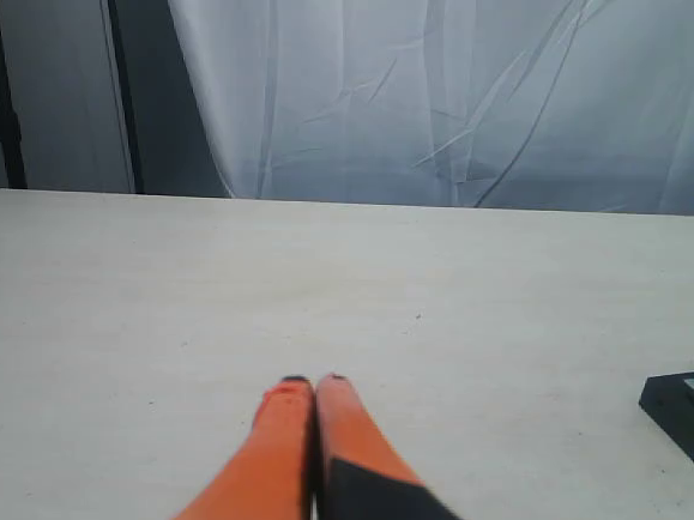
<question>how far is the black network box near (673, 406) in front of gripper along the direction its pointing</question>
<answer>About 8.7 inches along the axis.</answer>
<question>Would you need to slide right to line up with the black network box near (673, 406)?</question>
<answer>Yes</answer>
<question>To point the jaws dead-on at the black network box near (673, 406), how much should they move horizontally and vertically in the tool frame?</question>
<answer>Move the gripper 9.0 inches right and 5.8 inches down.</answer>
